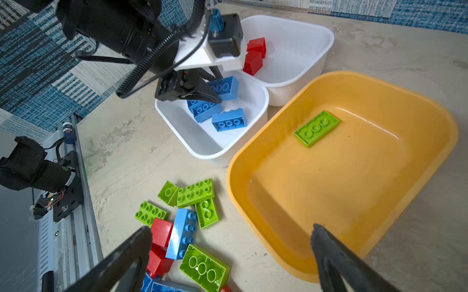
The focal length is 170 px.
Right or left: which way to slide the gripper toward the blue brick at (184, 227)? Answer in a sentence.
With the gripper as reference, the blue brick at (184, 227) sits to the left.

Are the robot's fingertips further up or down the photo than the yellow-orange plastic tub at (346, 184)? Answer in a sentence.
In the photo, the robot's fingertips appear further down.

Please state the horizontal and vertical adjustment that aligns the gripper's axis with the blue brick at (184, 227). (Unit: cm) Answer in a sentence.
The in-plane displacement from the gripper axis to the blue brick at (184, 227) amounts to 6.8 cm left and 12.9 cm down.

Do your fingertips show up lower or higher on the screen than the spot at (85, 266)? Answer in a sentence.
The fingertips are higher in the picture.

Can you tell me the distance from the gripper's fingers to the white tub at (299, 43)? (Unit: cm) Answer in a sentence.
The white tub at (299, 43) lies roughly 39.2 cm from the fingertips.

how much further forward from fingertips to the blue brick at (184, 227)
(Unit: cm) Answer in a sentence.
Moving straight along its axis, the tool tip reaches the level of the blue brick at (184, 227) after 10.7 cm.

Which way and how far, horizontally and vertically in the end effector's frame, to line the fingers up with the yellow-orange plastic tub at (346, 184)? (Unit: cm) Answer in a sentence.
The alignment correction needed for the yellow-orange plastic tub at (346, 184) in the gripper frame is 16.3 cm right and 6.3 cm down.

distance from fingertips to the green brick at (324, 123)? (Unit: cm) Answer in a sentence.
From the fingertips, the distance to the green brick at (324, 123) comes to 25.0 cm.

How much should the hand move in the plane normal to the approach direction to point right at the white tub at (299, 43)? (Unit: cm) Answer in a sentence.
To center the white tub at (299, 43) on the tool axis, the gripper moves 15.2 cm right and 10.9 cm up.

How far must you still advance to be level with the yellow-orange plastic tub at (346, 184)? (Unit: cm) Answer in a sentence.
The remaining forward travel before the fingers are even with the yellow-orange plastic tub at (346, 184) is 11.7 cm.

